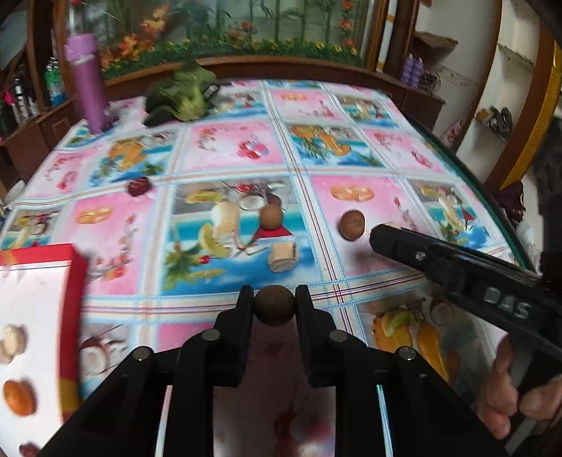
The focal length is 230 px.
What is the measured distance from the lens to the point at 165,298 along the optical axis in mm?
146

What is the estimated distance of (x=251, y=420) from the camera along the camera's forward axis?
0.329 feet

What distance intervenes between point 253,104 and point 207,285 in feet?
1.182

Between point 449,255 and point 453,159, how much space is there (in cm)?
42.8

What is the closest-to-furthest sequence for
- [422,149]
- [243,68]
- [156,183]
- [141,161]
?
1. [156,183]
2. [141,161]
3. [422,149]
4. [243,68]

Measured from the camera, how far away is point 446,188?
285 mm

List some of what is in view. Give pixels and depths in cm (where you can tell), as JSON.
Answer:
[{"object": "leafy green vegetable", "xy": [184, 94], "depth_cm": 28.3}, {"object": "orange fruit", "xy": [19, 397]}, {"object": "round brown fruit", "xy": [274, 304], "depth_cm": 10.5}, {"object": "purple bottle", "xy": [87, 83]}, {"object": "red box", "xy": [74, 287]}]

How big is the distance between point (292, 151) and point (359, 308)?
0.207 meters

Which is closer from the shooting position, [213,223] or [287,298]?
[287,298]

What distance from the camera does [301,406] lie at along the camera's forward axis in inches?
4.30

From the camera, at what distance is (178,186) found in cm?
22.2

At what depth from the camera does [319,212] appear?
21.7 cm

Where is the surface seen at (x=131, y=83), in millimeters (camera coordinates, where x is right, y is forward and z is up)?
(-755, 810, 758)

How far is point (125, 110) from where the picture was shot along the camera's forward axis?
0.379 metres

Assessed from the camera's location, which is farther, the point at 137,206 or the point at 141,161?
the point at 141,161

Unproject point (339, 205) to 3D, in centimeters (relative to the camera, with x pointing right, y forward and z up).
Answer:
(6.0, 22.5, 2.3)

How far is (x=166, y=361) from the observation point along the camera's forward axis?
6.4cm

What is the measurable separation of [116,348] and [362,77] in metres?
1.510
